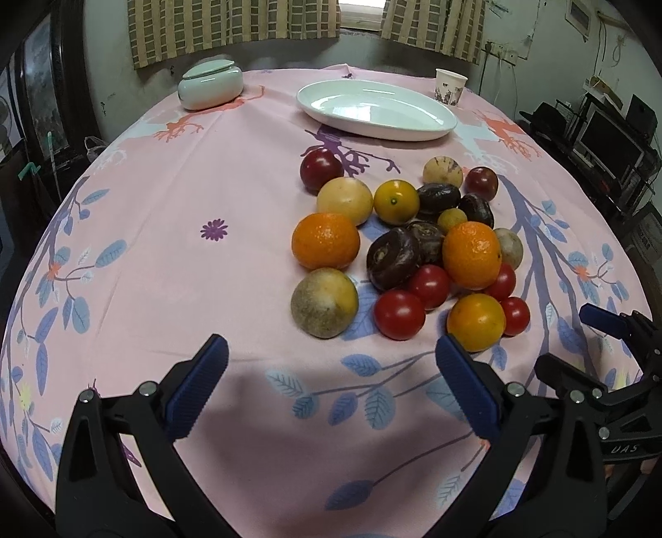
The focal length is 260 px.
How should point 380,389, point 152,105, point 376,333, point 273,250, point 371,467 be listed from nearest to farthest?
point 371,467
point 380,389
point 376,333
point 273,250
point 152,105

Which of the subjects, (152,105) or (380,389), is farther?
(152,105)

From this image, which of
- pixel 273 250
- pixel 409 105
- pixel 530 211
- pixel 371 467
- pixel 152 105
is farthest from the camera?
pixel 152 105

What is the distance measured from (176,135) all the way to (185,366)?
14.75 inches

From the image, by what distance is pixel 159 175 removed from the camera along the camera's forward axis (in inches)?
9.50

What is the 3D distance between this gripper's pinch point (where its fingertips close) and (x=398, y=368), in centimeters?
4.8

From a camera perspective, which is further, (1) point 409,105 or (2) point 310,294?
(1) point 409,105

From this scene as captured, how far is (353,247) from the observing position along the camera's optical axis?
0.165 metres

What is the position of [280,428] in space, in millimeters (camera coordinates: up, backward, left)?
(-90, -114, 27)

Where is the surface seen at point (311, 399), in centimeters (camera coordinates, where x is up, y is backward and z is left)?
(-7.5, -12.6, 1.1)

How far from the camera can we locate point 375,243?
17.6 cm

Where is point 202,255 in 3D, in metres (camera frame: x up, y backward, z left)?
(0.005, -0.182, 0.101)

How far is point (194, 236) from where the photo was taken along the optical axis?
0.194 meters

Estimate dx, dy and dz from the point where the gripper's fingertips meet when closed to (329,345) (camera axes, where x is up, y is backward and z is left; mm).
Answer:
(-15, -16, 1)

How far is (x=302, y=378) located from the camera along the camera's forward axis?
133 millimetres

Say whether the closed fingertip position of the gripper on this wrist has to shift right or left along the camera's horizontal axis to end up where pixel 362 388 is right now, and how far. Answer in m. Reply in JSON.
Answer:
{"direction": "right", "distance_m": 0.018}

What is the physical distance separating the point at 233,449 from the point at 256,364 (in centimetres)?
5.4

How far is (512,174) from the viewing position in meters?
0.290

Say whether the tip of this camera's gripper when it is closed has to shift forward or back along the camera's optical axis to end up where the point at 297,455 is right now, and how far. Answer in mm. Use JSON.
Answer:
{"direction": "back", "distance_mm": 25}

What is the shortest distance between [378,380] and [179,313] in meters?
0.138

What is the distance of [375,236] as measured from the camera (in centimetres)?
20.5

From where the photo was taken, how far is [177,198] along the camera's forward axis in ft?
0.722

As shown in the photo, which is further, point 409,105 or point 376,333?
point 409,105

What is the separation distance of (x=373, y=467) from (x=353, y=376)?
2.22 inches

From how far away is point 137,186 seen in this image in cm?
22.8

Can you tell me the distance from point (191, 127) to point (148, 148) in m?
0.079

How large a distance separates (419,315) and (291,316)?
79 millimetres
